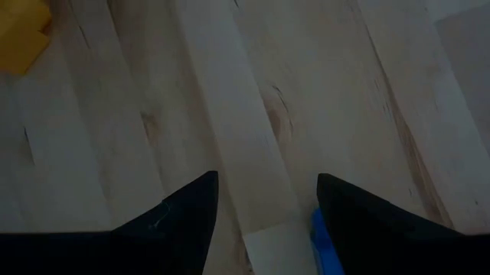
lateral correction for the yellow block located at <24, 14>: left
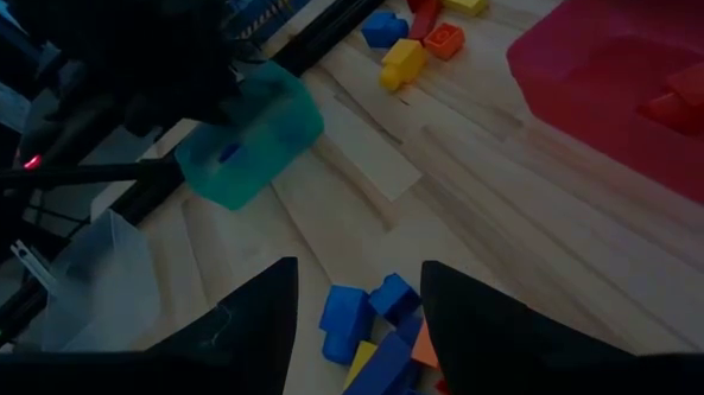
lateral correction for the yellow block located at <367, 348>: right
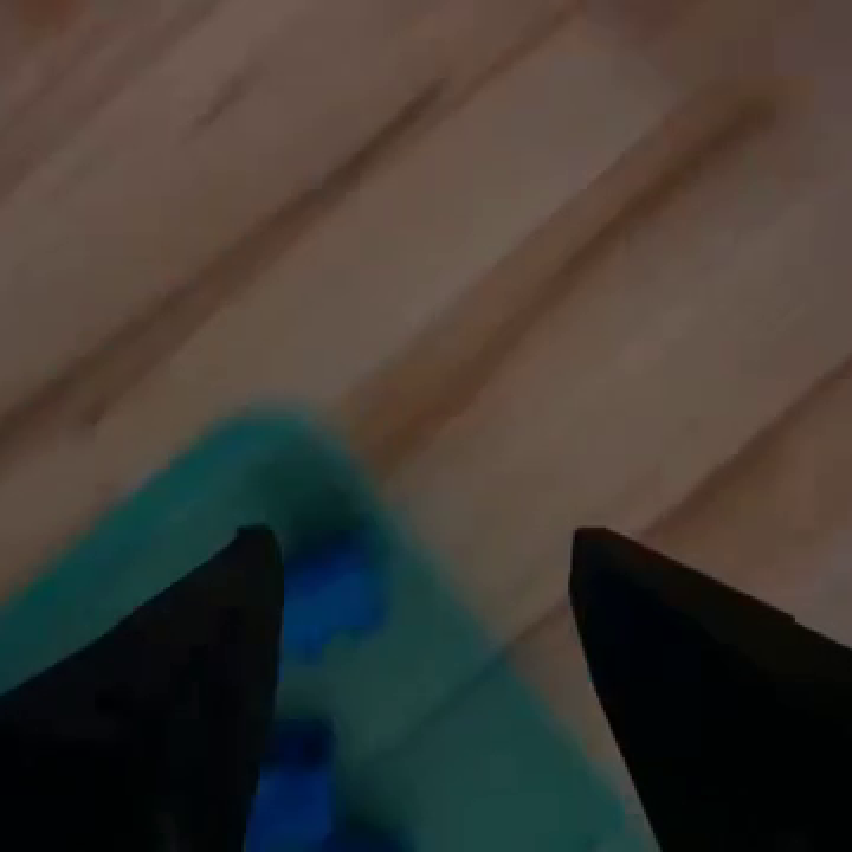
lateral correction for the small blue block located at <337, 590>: left
